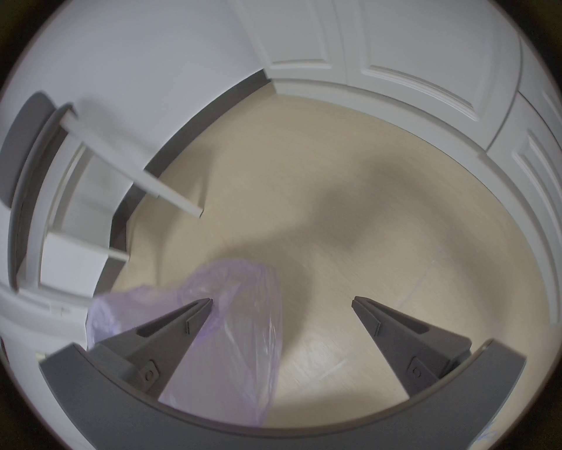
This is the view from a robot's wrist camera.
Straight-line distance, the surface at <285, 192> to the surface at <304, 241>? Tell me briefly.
~127 mm
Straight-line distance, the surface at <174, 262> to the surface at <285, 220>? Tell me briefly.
~354 mm
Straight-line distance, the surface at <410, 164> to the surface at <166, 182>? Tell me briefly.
~906 mm
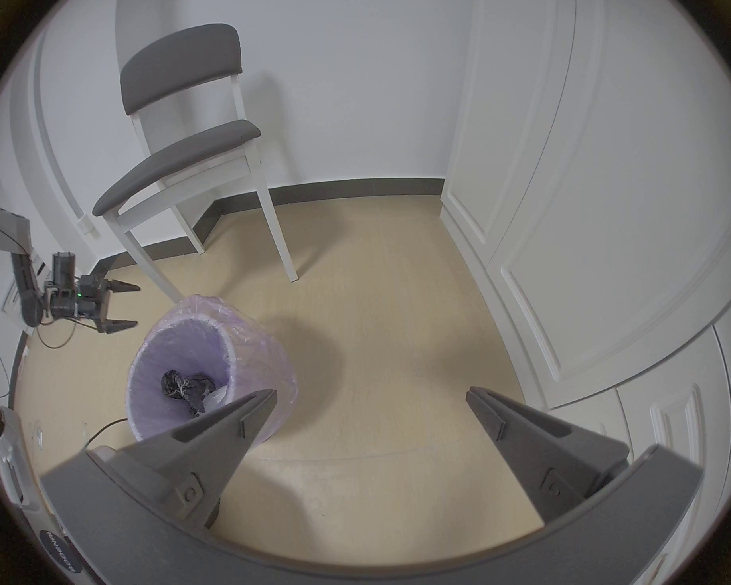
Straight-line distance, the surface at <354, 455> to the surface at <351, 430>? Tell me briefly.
~52 mm
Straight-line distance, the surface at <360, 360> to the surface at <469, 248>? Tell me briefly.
~501 mm
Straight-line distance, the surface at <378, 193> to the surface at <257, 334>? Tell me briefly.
~879 mm
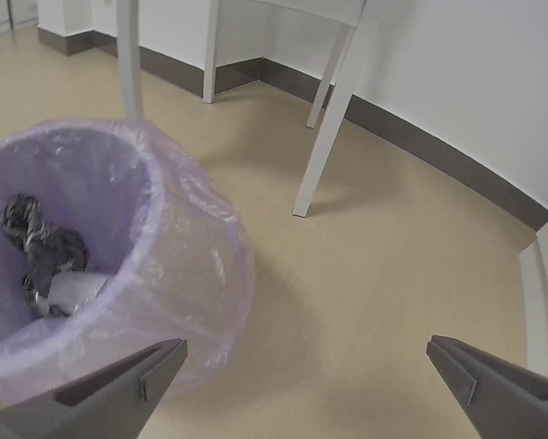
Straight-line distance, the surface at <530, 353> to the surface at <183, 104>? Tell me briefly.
~1086 mm
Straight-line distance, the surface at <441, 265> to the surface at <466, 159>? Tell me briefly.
~430 mm
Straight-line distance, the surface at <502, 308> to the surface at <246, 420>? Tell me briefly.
~565 mm
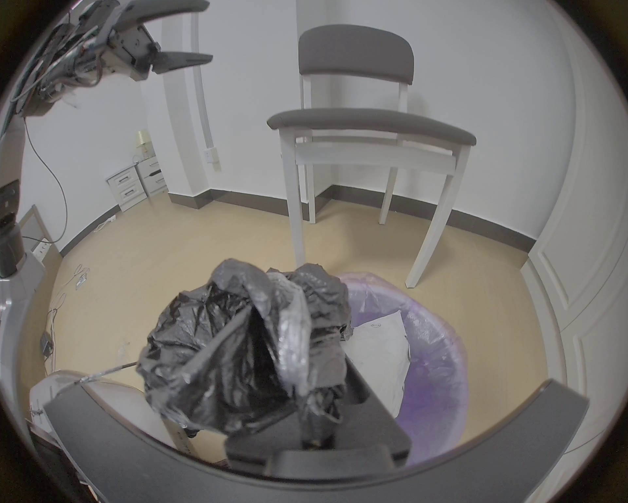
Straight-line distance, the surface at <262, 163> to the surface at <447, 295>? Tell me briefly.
~912 mm
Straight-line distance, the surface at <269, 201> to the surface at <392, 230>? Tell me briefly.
~617 mm
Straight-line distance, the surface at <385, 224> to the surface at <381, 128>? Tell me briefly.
~596 mm
